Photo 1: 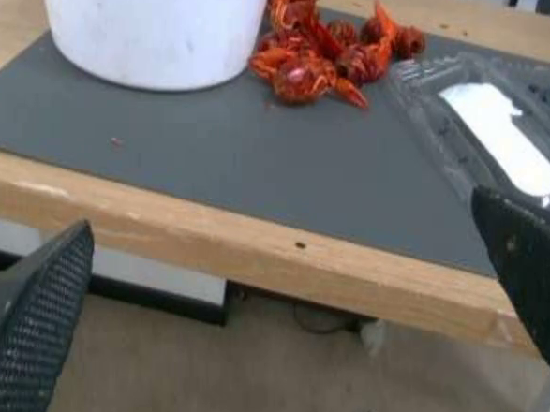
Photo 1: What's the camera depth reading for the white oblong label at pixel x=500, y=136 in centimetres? 36.2 centimetres
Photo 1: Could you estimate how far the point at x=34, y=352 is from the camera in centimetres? 8.4 centimetres
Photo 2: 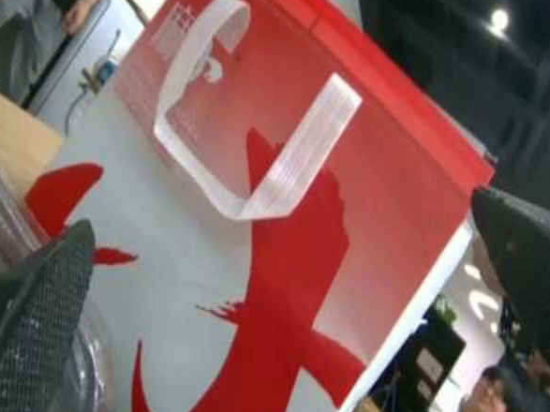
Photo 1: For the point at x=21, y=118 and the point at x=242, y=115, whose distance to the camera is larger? the point at x=242, y=115
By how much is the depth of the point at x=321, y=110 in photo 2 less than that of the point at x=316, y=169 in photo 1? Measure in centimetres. 4.5 centimetres
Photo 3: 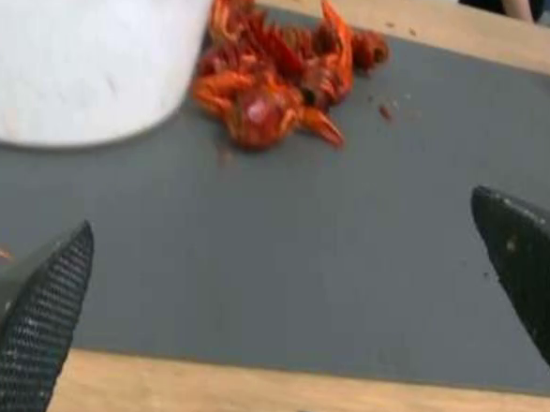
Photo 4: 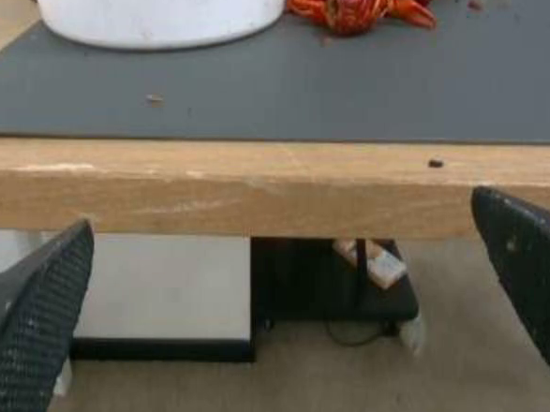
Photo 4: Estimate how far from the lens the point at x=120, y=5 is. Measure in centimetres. 26.0 centimetres
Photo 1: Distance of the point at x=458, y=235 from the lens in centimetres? 31.0 centimetres
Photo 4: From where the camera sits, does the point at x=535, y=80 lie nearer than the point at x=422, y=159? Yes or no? no
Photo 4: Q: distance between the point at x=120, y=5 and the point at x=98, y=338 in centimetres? 98.1 centimetres
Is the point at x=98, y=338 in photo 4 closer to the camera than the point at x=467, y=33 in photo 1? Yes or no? no
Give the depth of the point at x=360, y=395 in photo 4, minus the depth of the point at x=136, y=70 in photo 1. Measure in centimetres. 75.5 centimetres
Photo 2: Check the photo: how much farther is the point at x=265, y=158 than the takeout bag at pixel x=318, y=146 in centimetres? 4.3 centimetres
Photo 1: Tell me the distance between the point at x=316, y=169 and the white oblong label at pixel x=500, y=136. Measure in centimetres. 15.0 centimetres
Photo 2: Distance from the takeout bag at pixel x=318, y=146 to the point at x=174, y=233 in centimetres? 12.2 centimetres
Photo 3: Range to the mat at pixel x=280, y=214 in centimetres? 25.4 centimetres
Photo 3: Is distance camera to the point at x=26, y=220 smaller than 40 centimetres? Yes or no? yes
